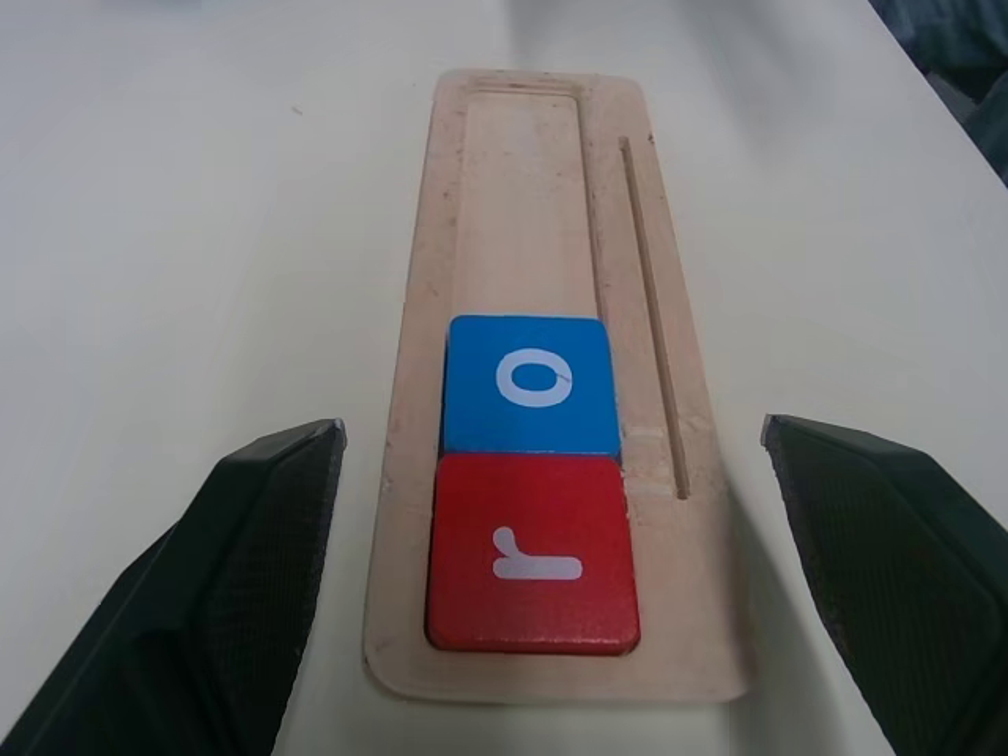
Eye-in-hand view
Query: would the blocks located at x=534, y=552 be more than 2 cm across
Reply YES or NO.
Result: YES
